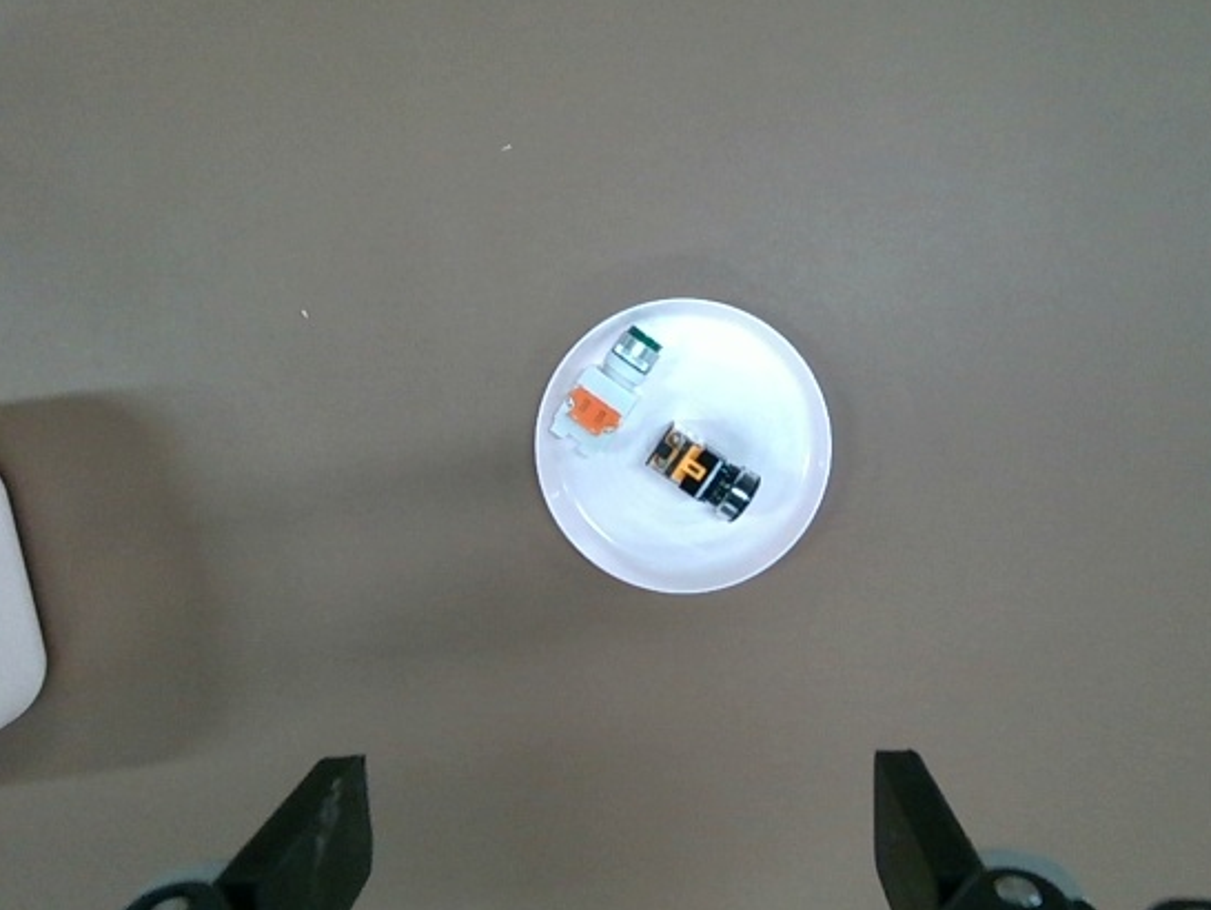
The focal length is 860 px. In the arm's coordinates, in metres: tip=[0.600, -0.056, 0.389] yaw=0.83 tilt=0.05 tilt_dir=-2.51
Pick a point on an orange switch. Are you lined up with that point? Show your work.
Orange switch: at (701, 471)
Going straight down, the gripper lands at: (684, 492)
Offset right in the image ≈ 0.011 m
Offset up in the image ≈ 0.014 m
Image right, in the arm's axes = (cos(yaw), sin(yaw)) = (cos(0.83), sin(0.83)) = (0.675, 0.738)
Image up, in the arm's axes = (-sin(yaw), cos(yaw)) = (-0.738, 0.675)
Move = offset right × image right + offset up × image up = 0.011 × (0.675, 0.738) + 0.014 × (-0.738, 0.675) = (-0.003, 0.018) m
Goal = tip + move = (0.600, -0.056) + (-0.003, 0.018) = (0.597, -0.038) m
Length of the move = √((-0.003)² + 0.018²) = 0.018 m
Lined up (within 0.02 m)? 0.018 < 0.02, so yes
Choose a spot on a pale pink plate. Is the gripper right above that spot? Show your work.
Pale pink plate: at (673, 547)
Going straight down, the gripper lands at: (684, 492)
Offset right in the image ≈ -0.009 m
Offset up in the image ≈ -0.039 m
Image right, in the arm's axes = (cos(yaw), sin(yaw)) = (cos(0.83), sin(0.83)) = (0.675, 0.738)
Image up, in the arm's axes = (-sin(yaw), cos(yaw)) = (-0.738, 0.675)
Move = offset right × image right + offset up × image up = -0.009 × (0.675, 0.738) + (-0.039) × (-0.738, 0.675) = (0.023, -0.033) m
Goal = tip + move = (0.600, -0.056) + (0.023, -0.033) = (0.623, -0.089) m
Length of the move = √(0.023² + (-0.033)²) = 0.040 m
Lined up (within 0.02 m)? 0.040 ≥ 0.02, so no
